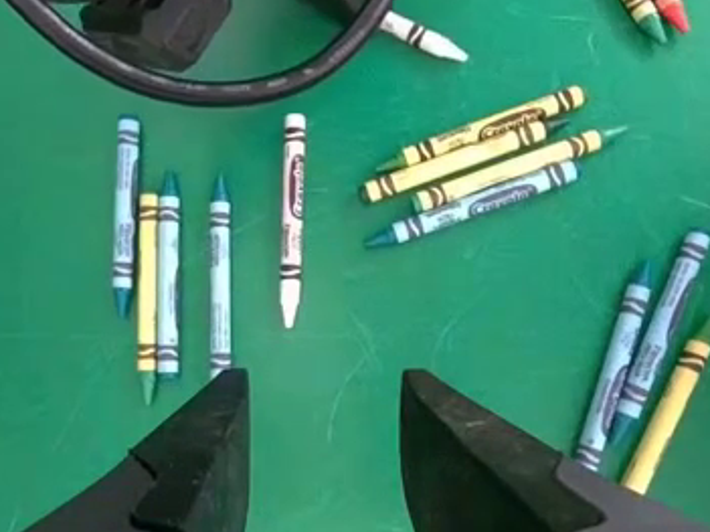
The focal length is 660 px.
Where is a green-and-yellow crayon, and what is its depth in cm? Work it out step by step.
Pixel: (565, 100)
Edges: (376, 169), (585, 93)
Apparent span = sqrt((585 - 376)^2 + (169 - 93)^2) = 222 px
Real span: about 9.1 cm
Distance = focal length * real span / apparent span = 660 * 9.1 / 222 = 27.1 cm
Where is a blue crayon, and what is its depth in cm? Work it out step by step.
Pixel: (646, 367)
Edges: (614, 444), (701, 231)
Apparent span = sqrt((701 - 614)^2 + (444 - 231)^2) = 230 px
Real span: about 9.0 cm
Distance = focal length * real span / apparent span = 660 * 9.0 / 230 = 25.8 cm
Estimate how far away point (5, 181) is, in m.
0.31
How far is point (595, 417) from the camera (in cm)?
25.2
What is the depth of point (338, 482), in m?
0.27
